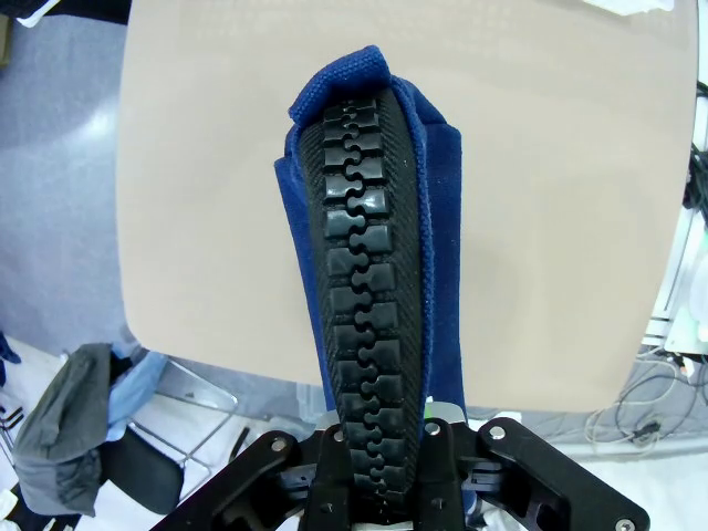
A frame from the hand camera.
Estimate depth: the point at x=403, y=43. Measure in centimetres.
Around 30.7 cm.
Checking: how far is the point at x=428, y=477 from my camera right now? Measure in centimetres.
I'd say 8.3 cm.
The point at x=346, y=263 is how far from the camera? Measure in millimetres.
I'd say 72 mm.
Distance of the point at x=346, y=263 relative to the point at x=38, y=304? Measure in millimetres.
Best guess: 2267 mm.
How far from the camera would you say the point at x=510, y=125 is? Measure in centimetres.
Its depth is about 31.8 cm.
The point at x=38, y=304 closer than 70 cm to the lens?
no
